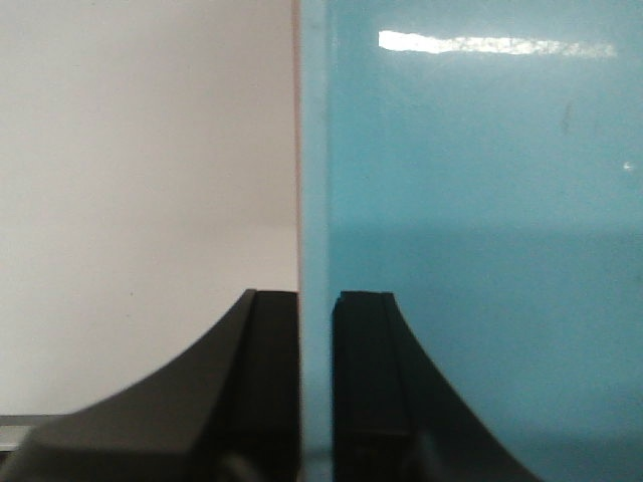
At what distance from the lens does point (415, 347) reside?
0.090 m

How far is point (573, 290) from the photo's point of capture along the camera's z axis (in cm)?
17.9

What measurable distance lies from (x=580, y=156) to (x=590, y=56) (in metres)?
0.034

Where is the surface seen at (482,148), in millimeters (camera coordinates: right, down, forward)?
(61, -25, 175)

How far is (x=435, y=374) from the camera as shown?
0.268ft

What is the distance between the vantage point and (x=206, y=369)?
0.257 ft

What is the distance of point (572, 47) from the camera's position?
170 millimetres

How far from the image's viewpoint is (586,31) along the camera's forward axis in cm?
16.8

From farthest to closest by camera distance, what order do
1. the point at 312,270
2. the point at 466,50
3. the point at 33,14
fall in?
the point at 33,14
the point at 466,50
the point at 312,270

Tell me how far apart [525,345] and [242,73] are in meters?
0.198

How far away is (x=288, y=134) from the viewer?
0.916ft

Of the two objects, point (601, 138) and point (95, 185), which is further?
point (95, 185)

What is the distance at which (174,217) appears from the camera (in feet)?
0.948

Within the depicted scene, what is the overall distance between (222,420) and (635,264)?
174 mm

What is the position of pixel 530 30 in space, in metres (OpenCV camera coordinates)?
(0.074, -0.063, 0.167)

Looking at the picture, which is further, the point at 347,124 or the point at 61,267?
the point at 61,267

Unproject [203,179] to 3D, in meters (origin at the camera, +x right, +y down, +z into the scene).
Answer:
(-0.061, -0.023, 0.287)

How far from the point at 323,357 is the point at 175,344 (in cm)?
24.0

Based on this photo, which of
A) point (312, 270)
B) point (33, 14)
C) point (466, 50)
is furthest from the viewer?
point (33, 14)

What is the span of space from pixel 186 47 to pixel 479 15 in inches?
6.62

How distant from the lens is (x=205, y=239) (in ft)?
0.956

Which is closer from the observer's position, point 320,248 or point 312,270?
point 312,270

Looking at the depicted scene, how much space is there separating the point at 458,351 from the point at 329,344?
4.47 inches
